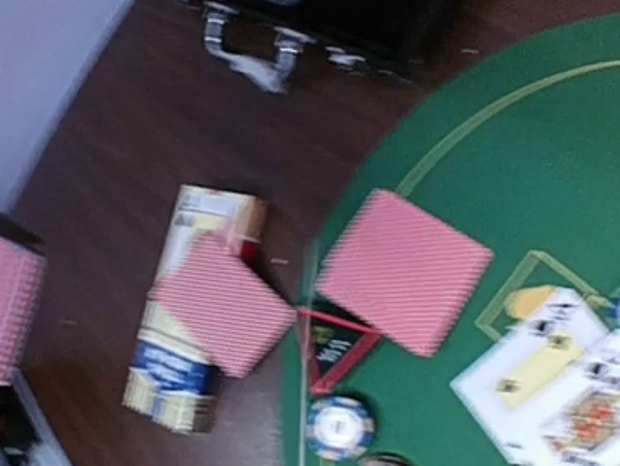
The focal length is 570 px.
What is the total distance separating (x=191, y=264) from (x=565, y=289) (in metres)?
0.26

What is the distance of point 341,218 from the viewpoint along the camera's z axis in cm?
38.9

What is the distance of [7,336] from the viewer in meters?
0.23

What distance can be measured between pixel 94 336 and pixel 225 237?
0.18 m

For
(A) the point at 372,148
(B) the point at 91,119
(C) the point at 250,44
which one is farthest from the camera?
(B) the point at 91,119

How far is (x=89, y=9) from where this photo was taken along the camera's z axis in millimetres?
604

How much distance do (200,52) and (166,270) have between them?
0.691 feet

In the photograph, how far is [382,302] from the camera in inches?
13.81

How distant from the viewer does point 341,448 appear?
0.34 metres

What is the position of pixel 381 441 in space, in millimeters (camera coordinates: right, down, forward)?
(45, 130, 338)

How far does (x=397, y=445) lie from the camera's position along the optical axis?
0.33 m

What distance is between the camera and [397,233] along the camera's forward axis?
1.187ft

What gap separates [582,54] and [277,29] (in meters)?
0.23

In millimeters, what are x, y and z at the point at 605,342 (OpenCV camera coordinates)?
(163, 60, 280)

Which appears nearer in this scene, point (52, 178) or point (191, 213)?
point (191, 213)

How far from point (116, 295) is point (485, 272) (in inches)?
12.71

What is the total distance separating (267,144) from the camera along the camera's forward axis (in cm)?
43.9

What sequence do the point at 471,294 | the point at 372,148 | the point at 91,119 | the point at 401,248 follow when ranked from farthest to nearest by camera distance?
the point at 91,119
the point at 372,148
the point at 401,248
the point at 471,294

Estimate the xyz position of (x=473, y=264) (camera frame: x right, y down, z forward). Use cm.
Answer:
(9.8, 1.9, 33.3)

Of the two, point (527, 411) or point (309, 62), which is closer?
point (527, 411)

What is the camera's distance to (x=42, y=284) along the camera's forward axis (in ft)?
1.82

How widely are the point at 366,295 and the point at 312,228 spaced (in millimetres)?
71
